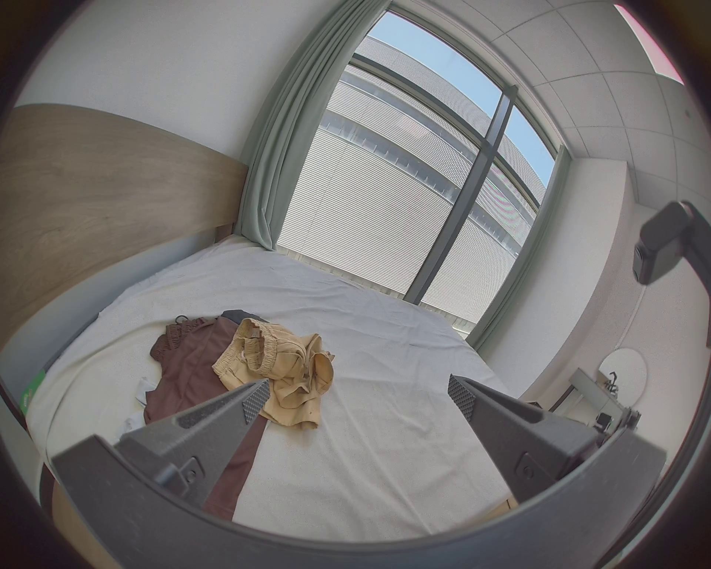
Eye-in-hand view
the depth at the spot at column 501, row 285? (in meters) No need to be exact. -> 1.8 m
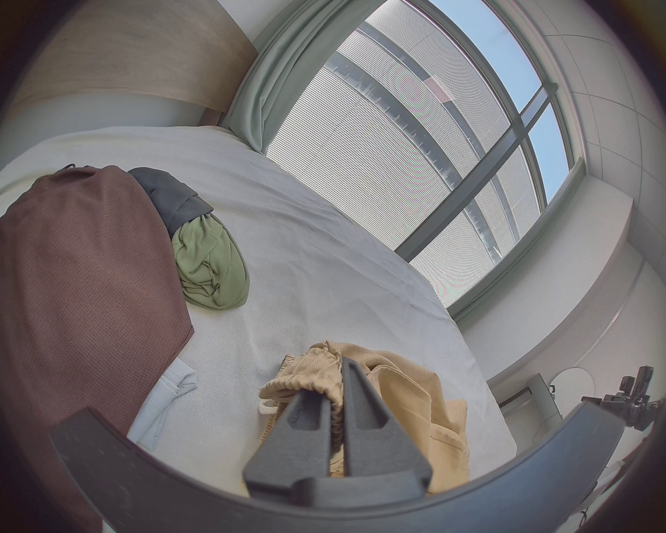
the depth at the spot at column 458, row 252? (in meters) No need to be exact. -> 1.5 m
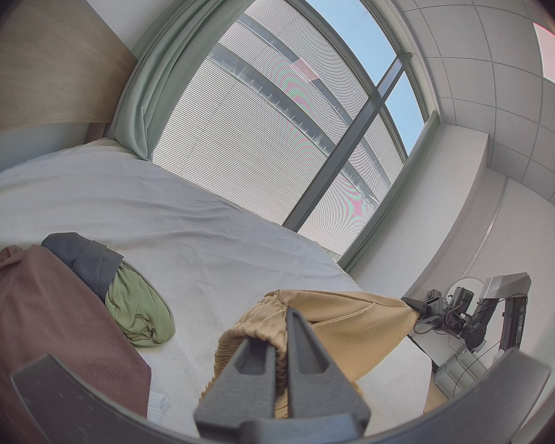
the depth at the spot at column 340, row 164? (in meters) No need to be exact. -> 1.5 m
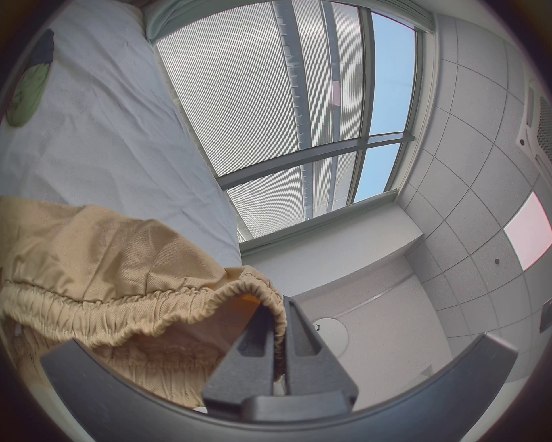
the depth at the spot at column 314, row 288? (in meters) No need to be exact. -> 1.8 m
